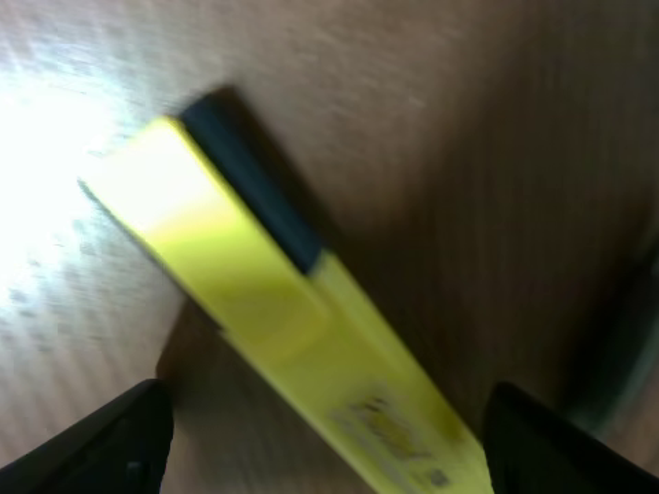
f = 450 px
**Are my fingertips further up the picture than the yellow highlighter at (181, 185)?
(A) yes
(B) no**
(B)

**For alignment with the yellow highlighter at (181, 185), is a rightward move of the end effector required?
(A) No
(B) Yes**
(A)

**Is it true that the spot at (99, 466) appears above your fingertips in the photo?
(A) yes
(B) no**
(B)

